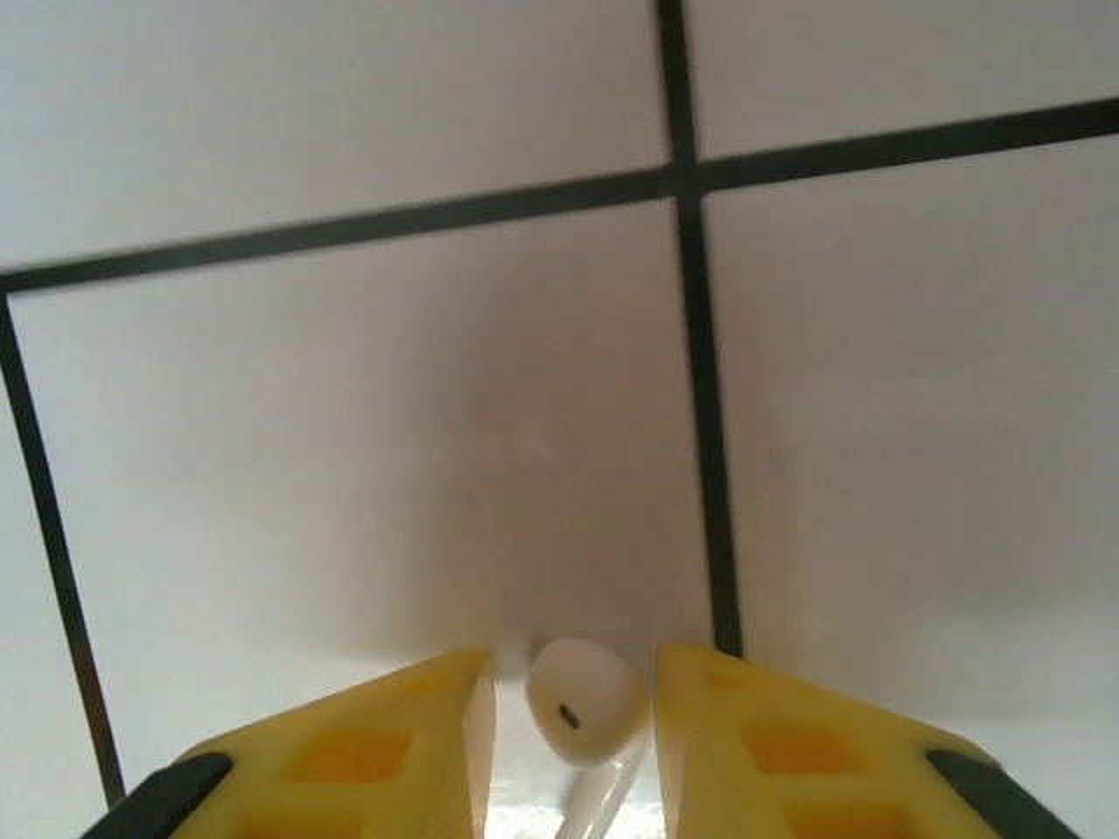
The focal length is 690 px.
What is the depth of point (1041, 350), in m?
0.083
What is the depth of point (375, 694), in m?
0.076
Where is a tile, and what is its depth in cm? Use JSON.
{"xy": [918, 341], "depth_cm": 8.5}
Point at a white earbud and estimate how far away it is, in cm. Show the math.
Position in the image: (588, 700)
Edges: (551, 745), (645, 725)
Size in pixels = √((645 − 551)² + (745 − 725)²) = 96 px
True size ≈ 1.3 cm
Depth = focal length × true size ÷ size in pixels = 690 × 1.3 ÷ 96 = 9.3 cm
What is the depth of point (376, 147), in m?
0.089
